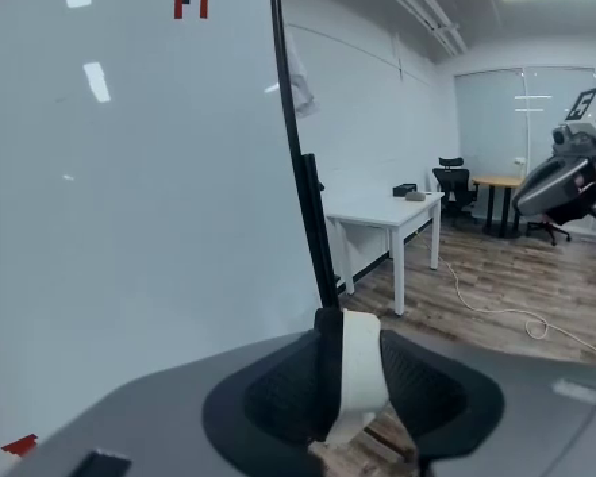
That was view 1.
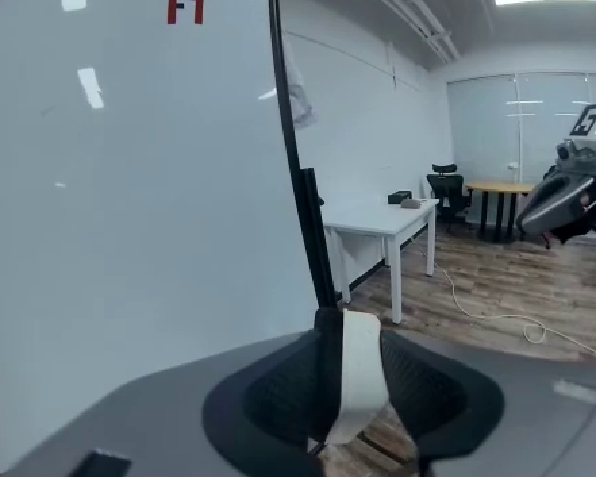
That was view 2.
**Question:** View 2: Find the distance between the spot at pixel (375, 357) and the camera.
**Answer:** Approx. 0.09 meters.

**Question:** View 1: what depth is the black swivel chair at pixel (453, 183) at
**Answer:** Approx. 2.34 meters.

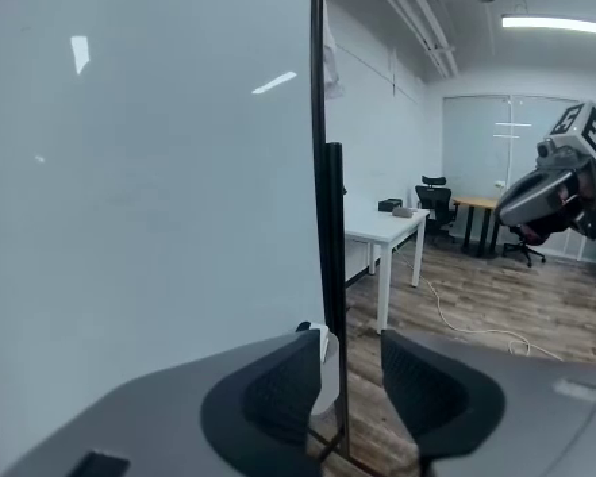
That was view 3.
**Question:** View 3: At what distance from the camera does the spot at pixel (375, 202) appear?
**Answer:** Approx. 2.02 meters.

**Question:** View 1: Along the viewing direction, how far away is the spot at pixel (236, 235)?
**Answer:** Approx. 0.30 meters.

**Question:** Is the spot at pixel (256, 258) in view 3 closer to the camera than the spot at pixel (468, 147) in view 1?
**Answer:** Yes.

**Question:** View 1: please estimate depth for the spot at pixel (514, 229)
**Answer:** Approx. 1.91 meters.

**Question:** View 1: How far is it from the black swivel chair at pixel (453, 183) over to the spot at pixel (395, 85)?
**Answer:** Approx. 1.62 meters.

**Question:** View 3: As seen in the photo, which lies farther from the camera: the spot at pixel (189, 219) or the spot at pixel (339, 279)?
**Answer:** The spot at pixel (339, 279).

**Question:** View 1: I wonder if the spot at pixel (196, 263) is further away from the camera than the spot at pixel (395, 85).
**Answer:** No.

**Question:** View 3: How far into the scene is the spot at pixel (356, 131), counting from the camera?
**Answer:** Approx. 1.64 meters.

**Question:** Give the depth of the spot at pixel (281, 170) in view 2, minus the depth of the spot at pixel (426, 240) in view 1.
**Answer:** -2.04 meters.

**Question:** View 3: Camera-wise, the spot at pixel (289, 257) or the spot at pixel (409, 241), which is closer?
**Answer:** The spot at pixel (289, 257).

